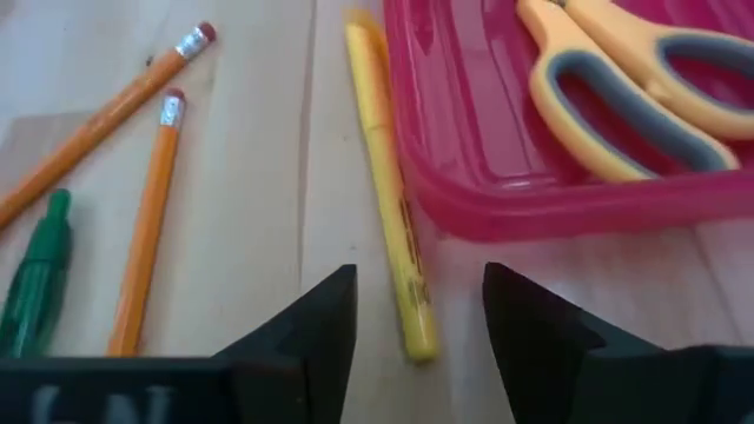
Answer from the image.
[request] To slide the green pen located at x=38, y=286 toward the scissors located at x=595, y=40, which way do I push it, left or right, from the camera's view?
[reply] right
[request] If each object's y is its pixel distance from the top edge of the image, which is farther from zero, the scissors located at x=595, y=40 or the orange pencil located at x=137, y=277?
[reply] the orange pencil
[request] To come at the scissors located at x=595, y=40 from its side facing away from the gripper, should you approach it from its left or right, in the camera's view?
[reply] right
[request] Cropping in from just one edge, from which edge, bottom or top, would the scissors located at x=595, y=40 survive longer than the orange pencil located at x=137, y=277?
[reply] bottom
